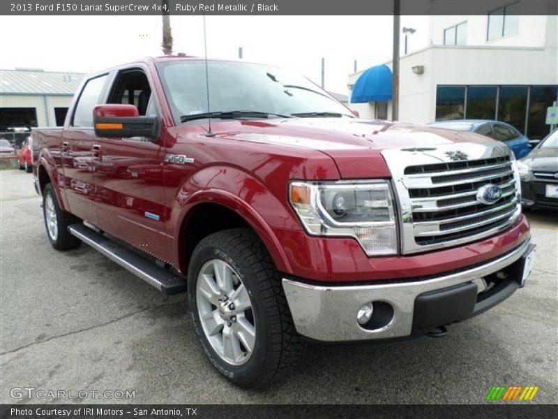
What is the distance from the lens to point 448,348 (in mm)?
2854

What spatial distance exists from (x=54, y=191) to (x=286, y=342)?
3.99 m

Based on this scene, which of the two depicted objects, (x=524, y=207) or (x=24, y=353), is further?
(x=524, y=207)

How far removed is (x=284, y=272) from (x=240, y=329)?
1.82 ft

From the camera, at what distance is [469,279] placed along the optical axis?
2107mm

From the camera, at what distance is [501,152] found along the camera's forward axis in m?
2.50

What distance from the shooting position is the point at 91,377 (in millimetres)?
2625

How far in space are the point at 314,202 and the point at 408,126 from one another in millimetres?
1208

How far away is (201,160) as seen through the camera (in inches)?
99.7

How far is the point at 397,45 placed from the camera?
13.0m

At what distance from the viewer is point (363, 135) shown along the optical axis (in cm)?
238

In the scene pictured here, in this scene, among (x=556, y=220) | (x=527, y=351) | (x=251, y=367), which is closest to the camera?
(x=251, y=367)

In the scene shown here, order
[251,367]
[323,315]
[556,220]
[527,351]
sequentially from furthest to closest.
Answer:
[556,220]
[527,351]
[251,367]
[323,315]

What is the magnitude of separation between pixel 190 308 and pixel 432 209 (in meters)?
1.56

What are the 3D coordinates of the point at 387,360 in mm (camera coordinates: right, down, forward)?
(669, 932, 2734)

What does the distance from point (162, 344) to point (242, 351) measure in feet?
2.67

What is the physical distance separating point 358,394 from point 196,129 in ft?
5.99

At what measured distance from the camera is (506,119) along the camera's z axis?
17.2 meters

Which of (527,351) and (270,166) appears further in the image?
(527,351)

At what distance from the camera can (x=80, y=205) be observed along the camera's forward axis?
435cm

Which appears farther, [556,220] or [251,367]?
[556,220]

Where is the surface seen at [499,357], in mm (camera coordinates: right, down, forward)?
(1363, 918, 2744)

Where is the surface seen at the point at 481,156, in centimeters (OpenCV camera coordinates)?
(105, -27, 229)
